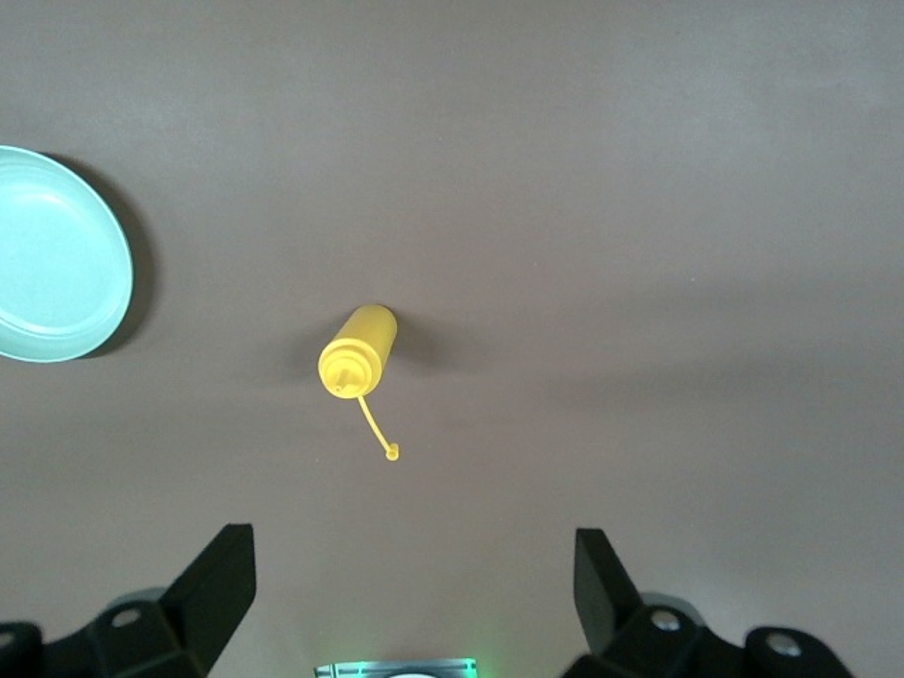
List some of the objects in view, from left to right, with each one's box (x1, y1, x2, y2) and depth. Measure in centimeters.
- turquoise plate: [0, 145, 133, 363]; 52.0 cm
- yellow squeeze bottle: [318, 305, 398, 460]; 40.1 cm

